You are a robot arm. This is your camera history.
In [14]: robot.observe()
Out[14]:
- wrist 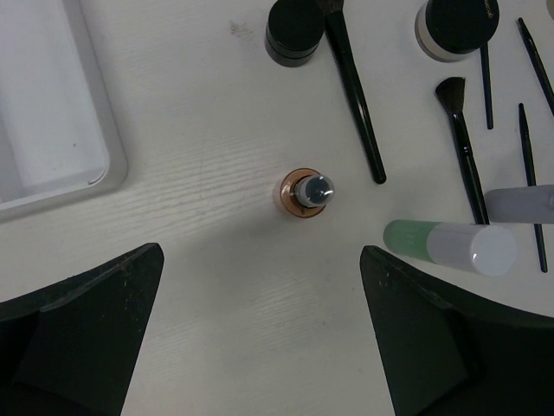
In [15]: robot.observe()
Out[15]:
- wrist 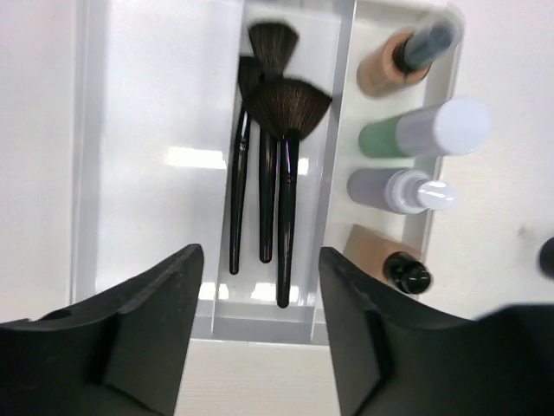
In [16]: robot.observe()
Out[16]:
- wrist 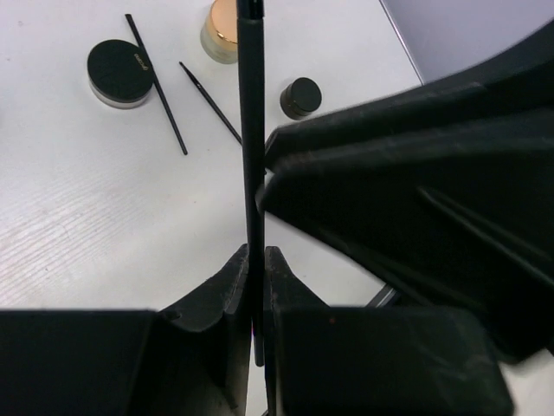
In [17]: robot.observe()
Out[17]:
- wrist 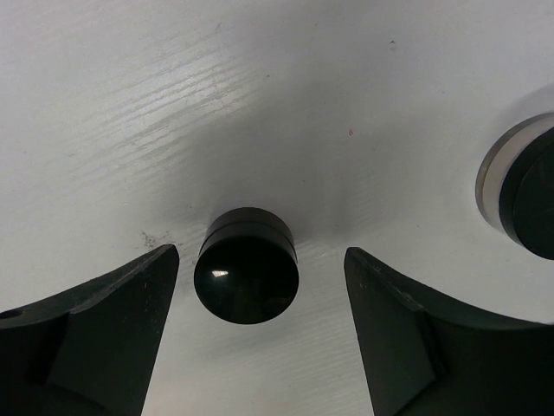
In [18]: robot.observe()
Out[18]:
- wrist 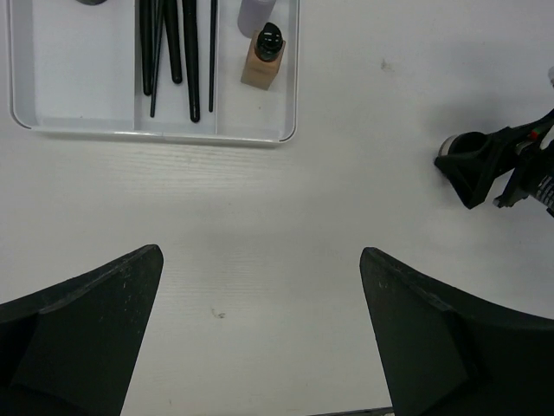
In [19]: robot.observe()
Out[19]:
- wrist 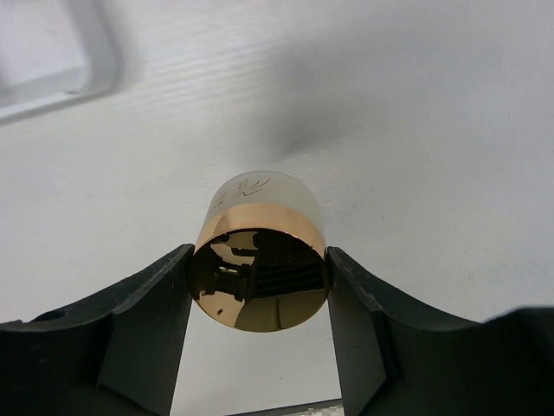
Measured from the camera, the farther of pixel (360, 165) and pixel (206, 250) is pixel (360, 165).
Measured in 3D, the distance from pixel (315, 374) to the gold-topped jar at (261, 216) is 26.7 centimetres.
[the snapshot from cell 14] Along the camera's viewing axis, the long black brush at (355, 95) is 28.7 centimetres out.
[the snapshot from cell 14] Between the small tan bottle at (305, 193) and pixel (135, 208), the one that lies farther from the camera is pixel (135, 208).
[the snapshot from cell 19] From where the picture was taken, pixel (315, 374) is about 33.6 centimetres away.
